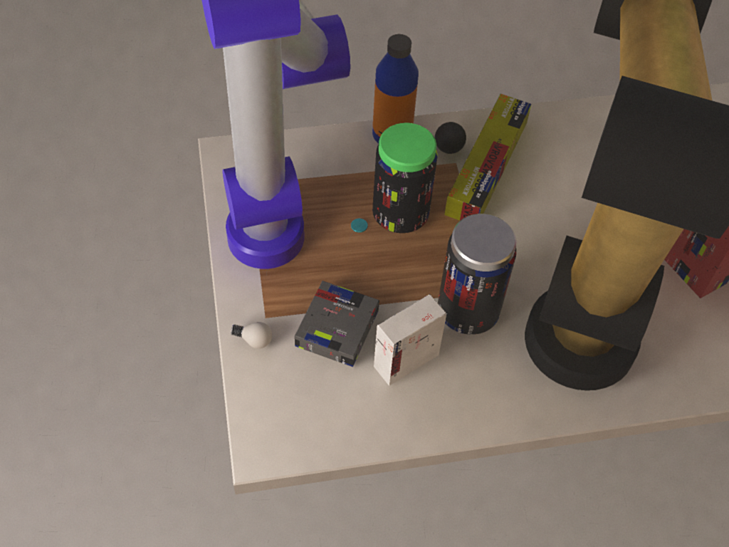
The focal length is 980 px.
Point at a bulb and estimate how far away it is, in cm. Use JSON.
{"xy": [253, 334], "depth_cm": 113.6}
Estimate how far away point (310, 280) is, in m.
1.215
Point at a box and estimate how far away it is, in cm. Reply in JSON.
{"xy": [488, 158], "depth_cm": 128.5}
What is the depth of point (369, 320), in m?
1.156
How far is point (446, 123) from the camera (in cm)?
131.8
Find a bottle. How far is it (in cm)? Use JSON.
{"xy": [395, 86], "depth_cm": 124.7}
